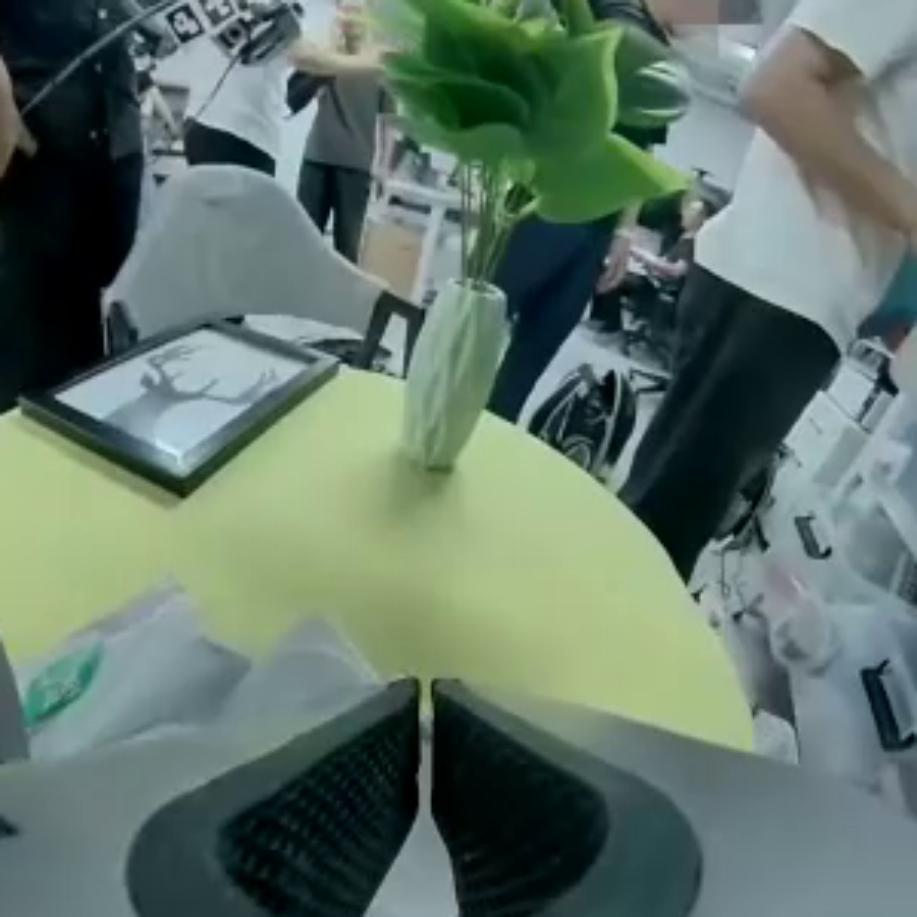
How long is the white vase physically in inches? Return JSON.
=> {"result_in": 4.8}
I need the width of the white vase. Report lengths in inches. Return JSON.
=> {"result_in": 2.0}
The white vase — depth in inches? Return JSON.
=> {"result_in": 10.6}
